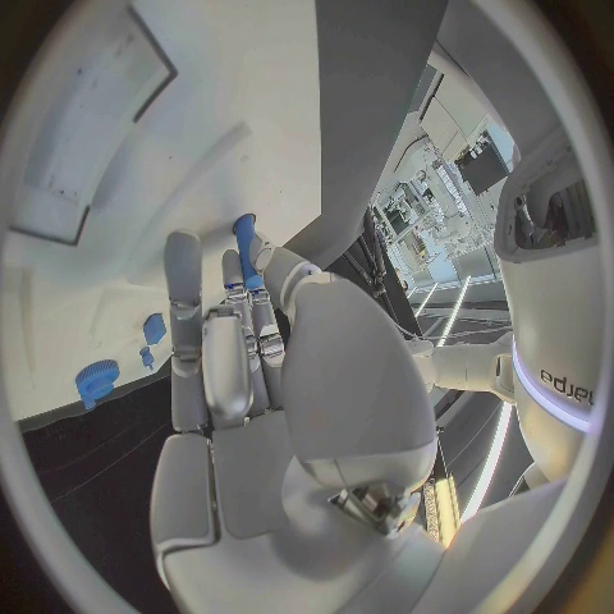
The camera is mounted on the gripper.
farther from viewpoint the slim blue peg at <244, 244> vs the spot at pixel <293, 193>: spot at pixel <293, 193>
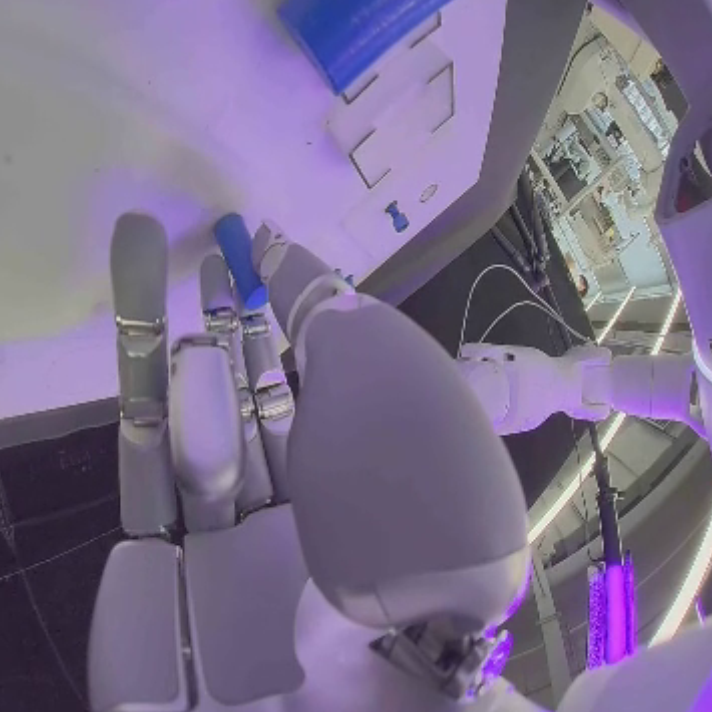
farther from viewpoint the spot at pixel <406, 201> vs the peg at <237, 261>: spot at pixel <406, 201>
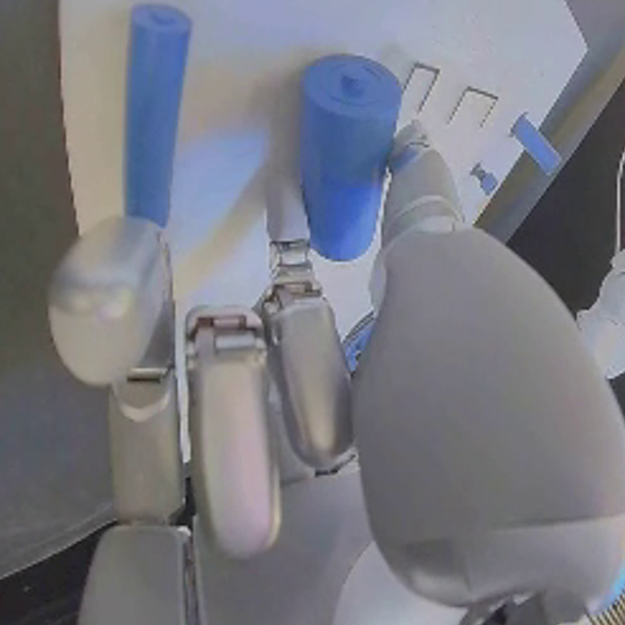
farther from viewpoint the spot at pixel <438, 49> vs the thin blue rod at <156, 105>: spot at pixel <438, 49>
